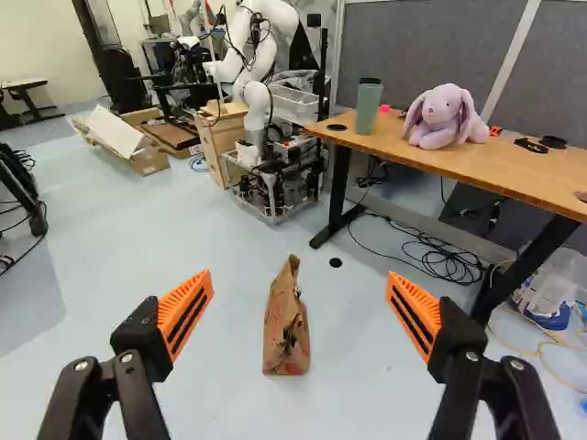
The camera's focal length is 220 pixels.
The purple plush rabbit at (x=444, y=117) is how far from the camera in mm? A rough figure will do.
705
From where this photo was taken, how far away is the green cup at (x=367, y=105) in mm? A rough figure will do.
828
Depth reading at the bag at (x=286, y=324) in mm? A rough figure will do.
698
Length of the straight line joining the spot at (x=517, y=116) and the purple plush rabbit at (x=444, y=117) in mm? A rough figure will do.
520
